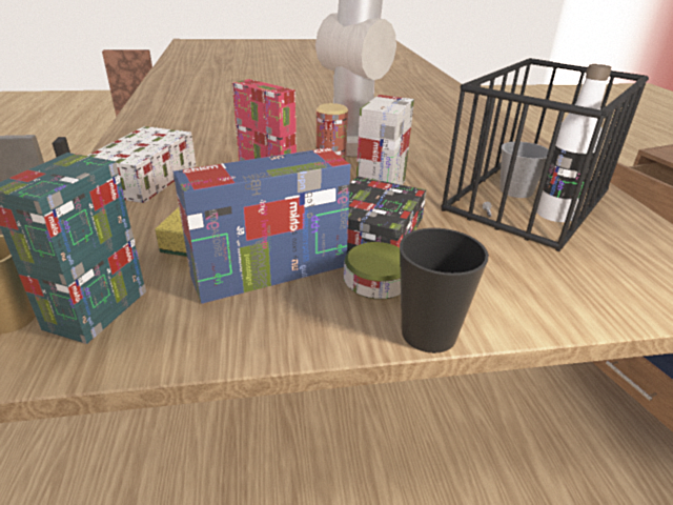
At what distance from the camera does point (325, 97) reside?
53.13 inches

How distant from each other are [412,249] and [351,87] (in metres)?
0.52

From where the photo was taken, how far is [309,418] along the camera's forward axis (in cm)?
152.2

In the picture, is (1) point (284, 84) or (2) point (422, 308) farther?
(1) point (284, 84)

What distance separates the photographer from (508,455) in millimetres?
1430

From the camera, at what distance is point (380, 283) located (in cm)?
57.1

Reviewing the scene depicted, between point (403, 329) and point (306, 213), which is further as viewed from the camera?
point (306, 213)

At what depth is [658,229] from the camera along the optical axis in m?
0.76

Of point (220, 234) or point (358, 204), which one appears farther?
point (358, 204)

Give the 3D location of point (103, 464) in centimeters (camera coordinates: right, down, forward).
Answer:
(-66.1, 60.1, 137.0)

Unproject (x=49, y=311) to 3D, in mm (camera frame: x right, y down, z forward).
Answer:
(-298, 62, 502)

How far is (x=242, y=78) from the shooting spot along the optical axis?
150.8 centimetres

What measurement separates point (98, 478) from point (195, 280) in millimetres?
1078

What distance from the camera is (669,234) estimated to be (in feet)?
2.45

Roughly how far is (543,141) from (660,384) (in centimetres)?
78.1

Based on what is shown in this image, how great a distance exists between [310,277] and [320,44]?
0.52m

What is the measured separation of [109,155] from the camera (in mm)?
781
